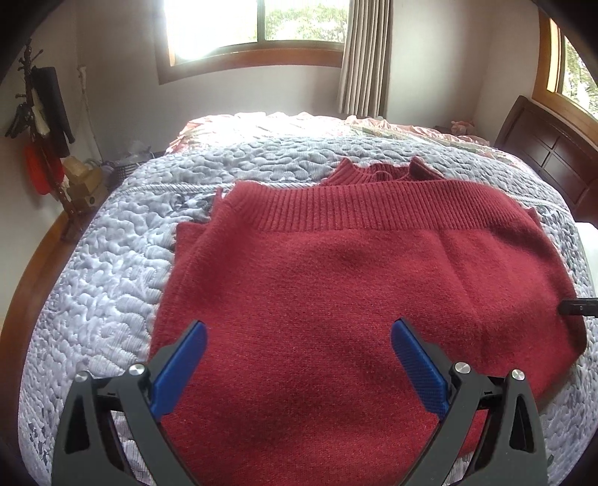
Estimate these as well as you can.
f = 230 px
Nearer to camera: the grey quilted bedspread at (101, 269), or pixel (231, 63)? (Use NOT_FOUND if it's out of view.)
the grey quilted bedspread at (101, 269)

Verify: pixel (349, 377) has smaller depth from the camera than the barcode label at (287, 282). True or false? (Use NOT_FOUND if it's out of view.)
NOT_FOUND

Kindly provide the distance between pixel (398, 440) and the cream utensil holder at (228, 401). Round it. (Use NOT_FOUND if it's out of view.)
NOT_FOUND

Locate the dark red knitted sweater and estimate the distance from the camera (cm). (Use NOT_FOUND if it's out of view.)
(336, 284), 18 cm

